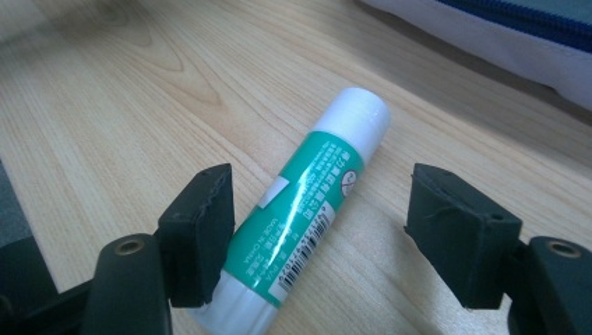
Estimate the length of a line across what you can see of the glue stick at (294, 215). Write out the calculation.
Physical size ≈ 2.4 cm
Edges: (262, 196), (324, 233)
Apparent size = √((324 − 262)² + (233 − 196)²) = 72 px
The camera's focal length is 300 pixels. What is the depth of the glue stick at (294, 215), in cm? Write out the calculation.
Distance from the camera = focal length × physical size / apparent size = 300 × 2.4 / 72 = 10.0 cm
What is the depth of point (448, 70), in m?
0.15
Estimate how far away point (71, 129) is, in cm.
15.8
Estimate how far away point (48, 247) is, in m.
0.12
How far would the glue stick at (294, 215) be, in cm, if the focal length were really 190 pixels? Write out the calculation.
Distance from the camera = focal length × physical size / apparent size = 190 × 2.4 / 72 = 6.3 cm
